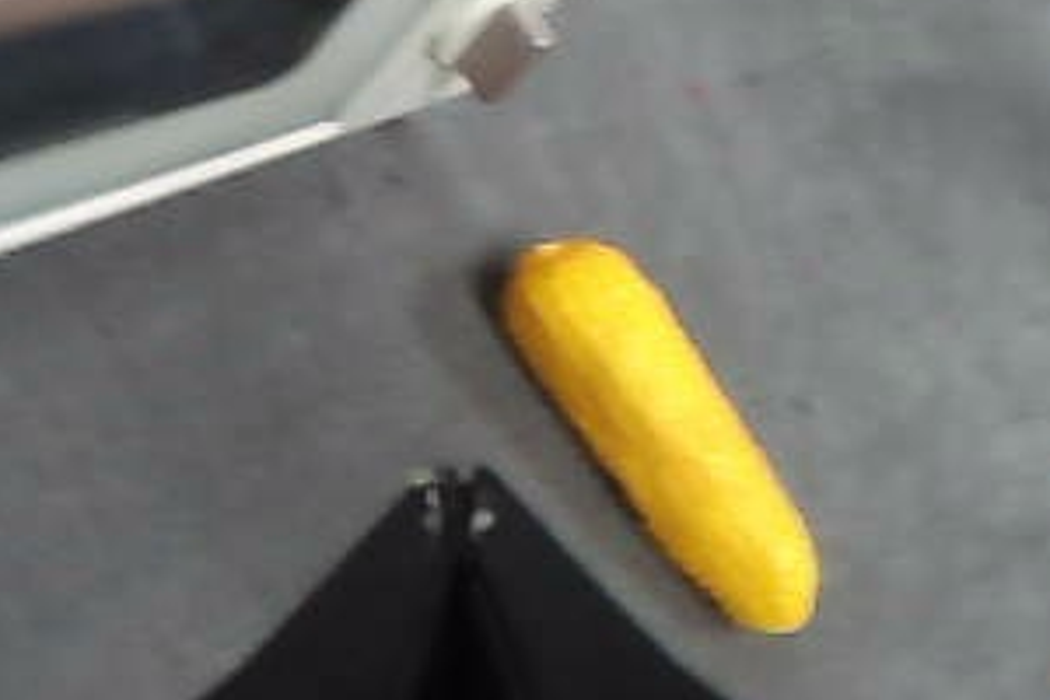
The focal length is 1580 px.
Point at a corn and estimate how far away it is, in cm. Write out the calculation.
Location: (659, 435)
Endpoints: (532, 245), (808, 624)
Size in pixels = sqrt((808 - 532)^2 + (624 - 245)^2) = 469 px
True size: about 14.2 cm
Depth = focal length * true size / size in pixels = 1580 * 14.2 / 469 = 47.8 cm
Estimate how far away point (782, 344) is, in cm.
56.6
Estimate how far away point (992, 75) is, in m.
0.735
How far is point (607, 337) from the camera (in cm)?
47.6
